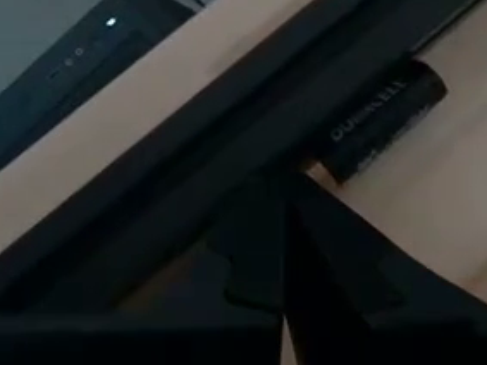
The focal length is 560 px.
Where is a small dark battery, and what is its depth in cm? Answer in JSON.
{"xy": [389, 105], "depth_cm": 10.4}
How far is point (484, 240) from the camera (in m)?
0.10
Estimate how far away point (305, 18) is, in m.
0.10
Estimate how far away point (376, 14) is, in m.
0.10
